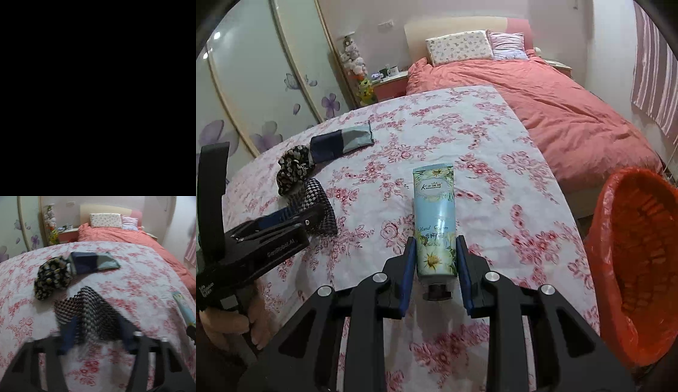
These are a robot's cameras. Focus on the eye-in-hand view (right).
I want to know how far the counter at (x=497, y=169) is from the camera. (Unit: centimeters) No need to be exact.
19 cm
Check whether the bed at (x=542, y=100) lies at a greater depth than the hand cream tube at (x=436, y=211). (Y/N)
Y
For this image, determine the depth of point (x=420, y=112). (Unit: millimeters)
302 mm
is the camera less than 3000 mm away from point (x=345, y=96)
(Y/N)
Y
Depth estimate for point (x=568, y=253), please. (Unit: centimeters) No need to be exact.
12 cm
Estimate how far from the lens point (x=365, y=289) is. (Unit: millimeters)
65 mm
